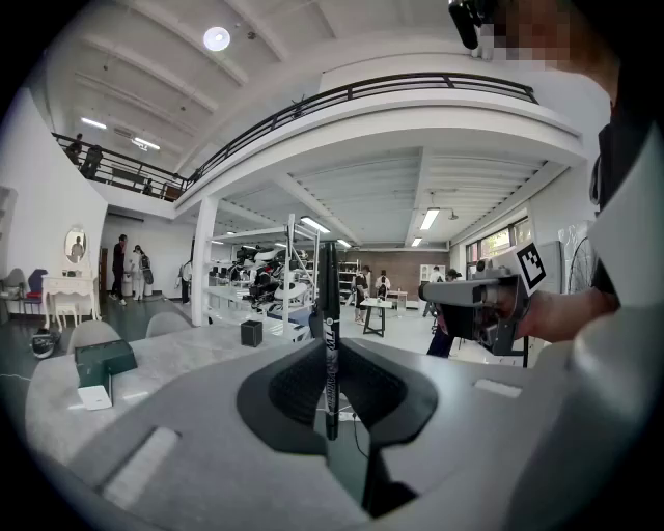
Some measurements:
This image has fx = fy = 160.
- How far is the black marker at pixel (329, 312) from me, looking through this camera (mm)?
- 101 mm.
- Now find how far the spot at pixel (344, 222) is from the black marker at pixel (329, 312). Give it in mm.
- 4644 mm.
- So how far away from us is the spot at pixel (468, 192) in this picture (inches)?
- 85.5 in.
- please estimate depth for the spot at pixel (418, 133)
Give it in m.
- 1.064 m.
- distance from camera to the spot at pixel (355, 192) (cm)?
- 283.9 cm.
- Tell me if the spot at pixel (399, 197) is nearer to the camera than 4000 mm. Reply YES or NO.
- YES.
